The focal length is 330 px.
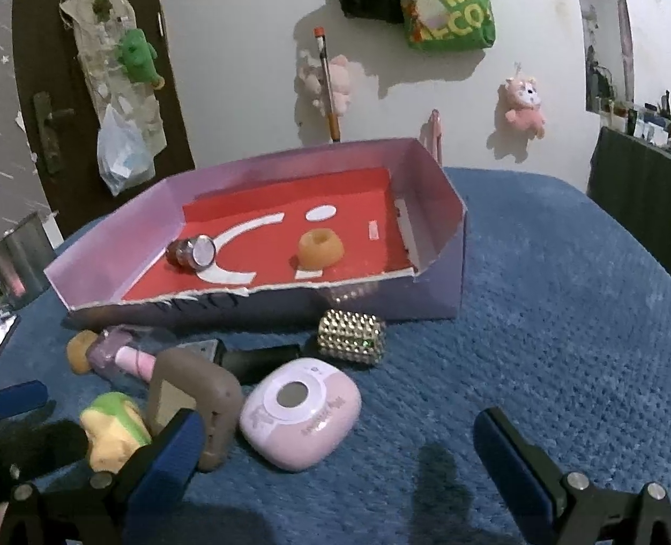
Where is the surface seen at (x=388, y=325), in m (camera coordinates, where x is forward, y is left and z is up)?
(0.189, -0.031, -0.031)

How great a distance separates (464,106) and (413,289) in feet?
4.111

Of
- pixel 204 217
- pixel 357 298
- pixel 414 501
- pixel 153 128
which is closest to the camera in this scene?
pixel 414 501

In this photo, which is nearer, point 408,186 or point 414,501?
point 414,501

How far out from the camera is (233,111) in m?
1.257

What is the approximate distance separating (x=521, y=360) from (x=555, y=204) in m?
0.273

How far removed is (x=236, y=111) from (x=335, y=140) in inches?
19.30

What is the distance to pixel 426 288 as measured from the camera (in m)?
0.167

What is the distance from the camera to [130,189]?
0.990 meters

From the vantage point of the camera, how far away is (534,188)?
0.372 m

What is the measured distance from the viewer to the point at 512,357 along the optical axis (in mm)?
153

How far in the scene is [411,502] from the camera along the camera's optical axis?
101mm

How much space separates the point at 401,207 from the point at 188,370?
25.9cm

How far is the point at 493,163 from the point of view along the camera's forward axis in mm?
1216

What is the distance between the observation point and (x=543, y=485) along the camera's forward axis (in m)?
0.056

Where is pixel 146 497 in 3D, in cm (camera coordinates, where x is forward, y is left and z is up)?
(5.8, 4.9, -5.5)

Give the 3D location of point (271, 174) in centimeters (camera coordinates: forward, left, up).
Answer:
(36.9, 7.4, 11.6)

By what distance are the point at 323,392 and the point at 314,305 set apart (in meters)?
0.061

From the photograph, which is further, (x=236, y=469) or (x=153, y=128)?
(x=153, y=128)

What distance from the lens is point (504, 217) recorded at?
300 millimetres

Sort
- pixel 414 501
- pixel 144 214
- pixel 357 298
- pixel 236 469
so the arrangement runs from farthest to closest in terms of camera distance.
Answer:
pixel 144 214 → pixel 357 298 → pixel 236 469 → pixel 414 501

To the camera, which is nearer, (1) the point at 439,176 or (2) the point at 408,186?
(1) the point at 439,176

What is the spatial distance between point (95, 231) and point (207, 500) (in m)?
0.280
